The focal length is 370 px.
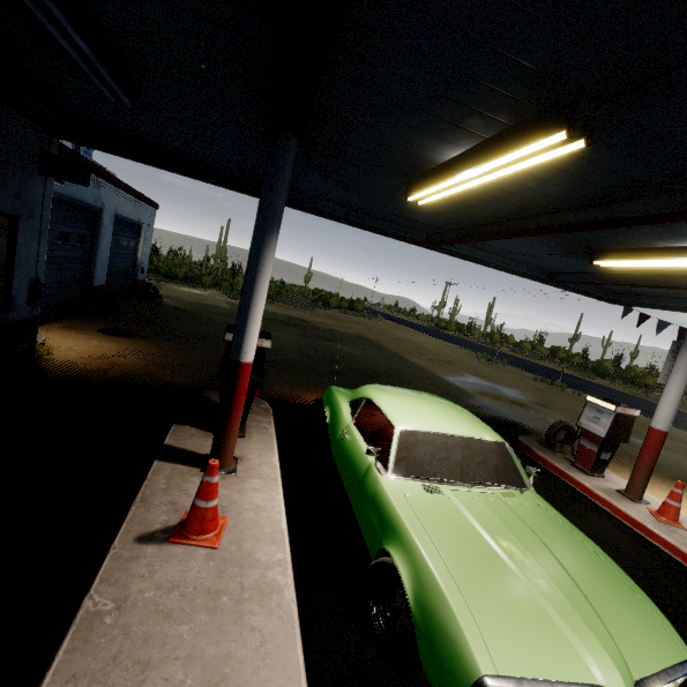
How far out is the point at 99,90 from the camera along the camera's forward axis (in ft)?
15.5

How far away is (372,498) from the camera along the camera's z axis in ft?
11.5

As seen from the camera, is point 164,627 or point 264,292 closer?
point 164,627

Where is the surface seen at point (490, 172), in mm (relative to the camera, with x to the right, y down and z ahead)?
(1532, -1779, 3834)

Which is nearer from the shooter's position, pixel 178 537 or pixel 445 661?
pixel 445 661

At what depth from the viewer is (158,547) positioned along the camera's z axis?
3.14 metres

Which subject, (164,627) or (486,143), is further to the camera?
(486,143)

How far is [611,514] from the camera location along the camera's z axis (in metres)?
6.23

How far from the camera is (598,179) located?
362 cm

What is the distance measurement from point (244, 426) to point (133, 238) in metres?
13.2

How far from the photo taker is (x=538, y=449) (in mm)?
8160

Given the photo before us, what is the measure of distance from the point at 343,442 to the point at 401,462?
3.70ft

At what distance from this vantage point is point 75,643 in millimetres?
2286

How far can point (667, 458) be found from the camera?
1035 centimetres

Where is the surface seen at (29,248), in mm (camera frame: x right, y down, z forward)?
(-5418, -1630, 6553)

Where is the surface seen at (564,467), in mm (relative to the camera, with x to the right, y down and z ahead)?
(4530, 2540, 7431)

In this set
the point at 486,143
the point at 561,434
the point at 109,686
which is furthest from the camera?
the point at 561,434

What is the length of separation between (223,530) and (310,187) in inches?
230

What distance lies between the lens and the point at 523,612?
2362mm

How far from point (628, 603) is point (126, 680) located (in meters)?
3.42

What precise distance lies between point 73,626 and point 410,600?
2192 millimetres

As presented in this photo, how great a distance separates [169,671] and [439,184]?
5122 mm

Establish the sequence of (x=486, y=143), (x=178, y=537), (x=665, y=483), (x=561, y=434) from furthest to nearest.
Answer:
(x=561, y=434) > (x=665, y=483) > (x=486, y=143) > (x=178, y=537)
